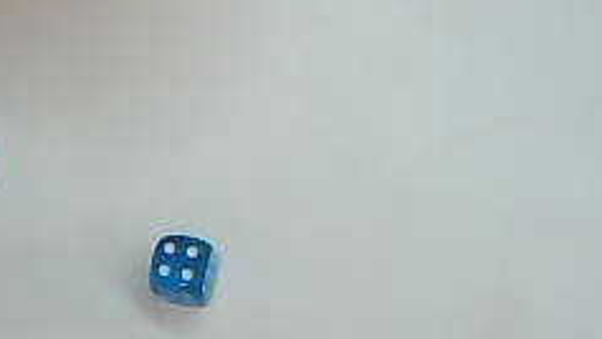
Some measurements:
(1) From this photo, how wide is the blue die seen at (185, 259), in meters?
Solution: 0.013
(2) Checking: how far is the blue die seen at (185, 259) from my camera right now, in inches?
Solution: 9.3
